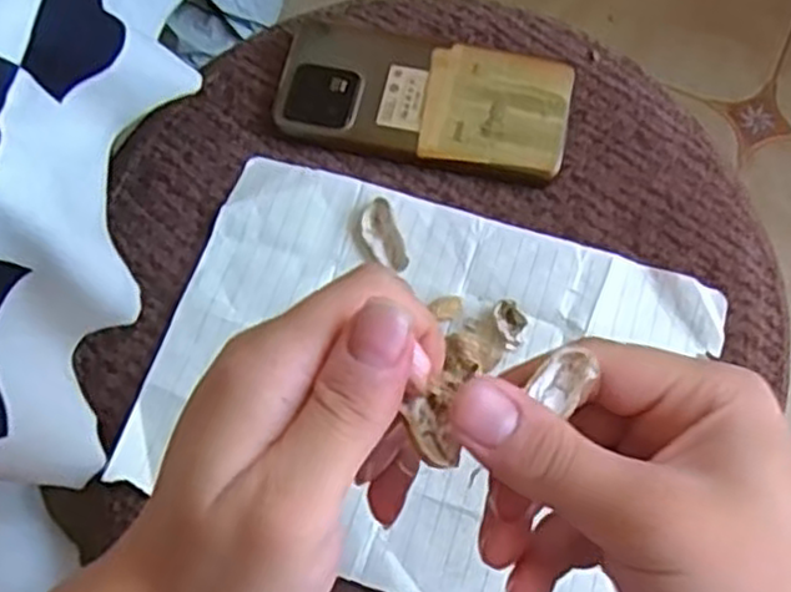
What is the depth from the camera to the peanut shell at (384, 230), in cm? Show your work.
Edges: (373, 199), (401, 273)
Physical size parallel to the image plane ~ 4.0 cm
Apparent size = sqrt((401 - 373)**2 + (273 - 199)**2) = 79 px
Focal length ~ 850 px
Distance from the camera = focal length * physical size / apparent size = 850 * 4.0 / 79 = 43.0 cm
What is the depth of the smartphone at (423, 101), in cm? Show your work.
Edges: (281, 74), (568, 124)
Physical size parallel to the image plane ~ 15.5 cm
Apparent size = sqrt((568 - 281)**2 + (124 - 74)**2) = 291 px
Distance from the camera = focal length * physical size / apparent size = 850 * 15.5 / 291 = 45.3 cm
